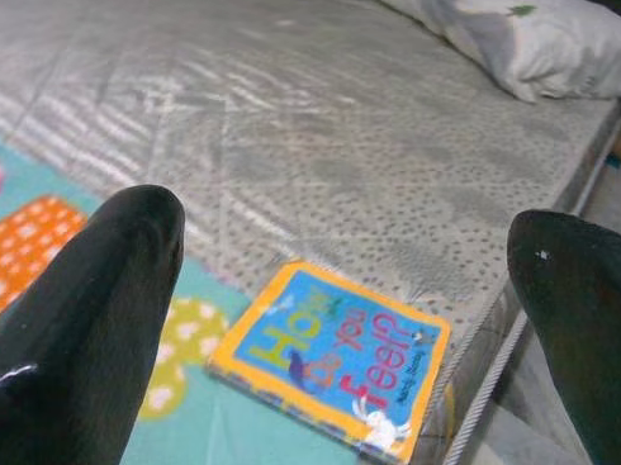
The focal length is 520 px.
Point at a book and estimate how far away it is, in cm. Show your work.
Location: (333, 352)
Endpoints: (244, 314), (428, 398)
Size in the image = sqrt((428 - 244)**2 + (398 - 314)**2) = 202 px
Real size ~ 17.2 cm
Distance from the camera = focal length * real size / size in the image = 520 * 17.2 / 202 = 44.3 cm
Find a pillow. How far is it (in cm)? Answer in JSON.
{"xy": [545, 42], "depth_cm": 90.3}
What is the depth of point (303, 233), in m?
0.574
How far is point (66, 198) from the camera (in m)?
0.564
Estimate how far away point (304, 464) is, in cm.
36.8
